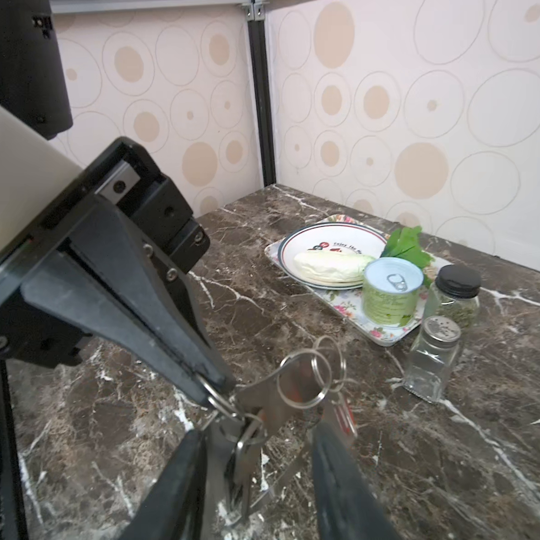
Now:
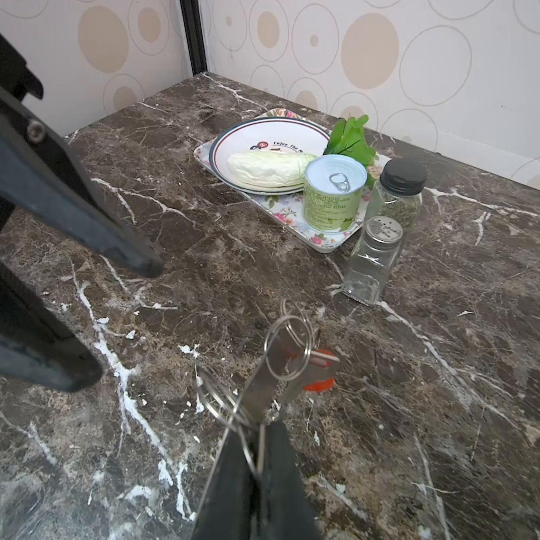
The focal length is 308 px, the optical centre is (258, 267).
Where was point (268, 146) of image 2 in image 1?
[329, 246]
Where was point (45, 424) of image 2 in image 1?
[129, 481]
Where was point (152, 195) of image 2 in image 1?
[228, 284]
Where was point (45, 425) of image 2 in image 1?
[129, 481]
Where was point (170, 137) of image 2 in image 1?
[244, 237]
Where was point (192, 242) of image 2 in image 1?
[260, 327]
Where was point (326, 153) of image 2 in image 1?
[383, 255]
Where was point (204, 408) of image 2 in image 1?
[268, 487]
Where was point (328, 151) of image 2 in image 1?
[385, 254]
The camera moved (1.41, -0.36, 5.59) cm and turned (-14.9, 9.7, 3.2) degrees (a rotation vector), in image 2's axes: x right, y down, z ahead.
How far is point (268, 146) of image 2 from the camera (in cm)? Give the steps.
Match in image 1: (329, 246)
Lens distortion: small, but non-square pixels can throw off triangulation
Depth ≈ 52.3 cm
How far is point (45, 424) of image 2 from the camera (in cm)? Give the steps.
Match in image 1: (129, 481)
Lens distortion: small, but non-square pixels can throw off triangulation
Depth ≈ 27.6 cm
